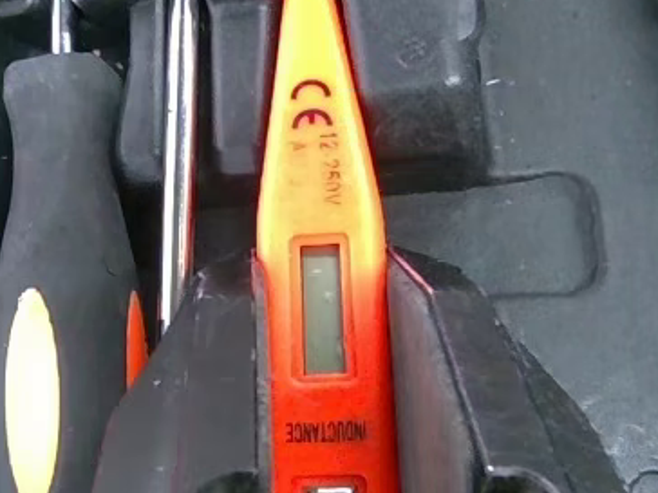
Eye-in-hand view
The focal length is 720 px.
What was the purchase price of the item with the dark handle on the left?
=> The photo cannot show its price.
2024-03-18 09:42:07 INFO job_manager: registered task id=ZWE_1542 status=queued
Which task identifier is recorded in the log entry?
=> ZWE_1542
At what distance from the camera does the small red tester screwdriver at x=322, y=289 appear?
=> about 9cm
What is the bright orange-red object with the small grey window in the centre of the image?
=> It is a voltage tester.
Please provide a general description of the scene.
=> An orange-red voltage tester with a small display window is positioned between the dark jaws of a gripper. Behind it is a black moulded surface resembling a tool case, and to the left are a dark-handled tool with a pale yellow inset and a shiny metal shaft.
Estimate the real-world distance between the small red tester screwdriver at x=322, y=289 and pixel x=141, y=289.
=> about 3cm
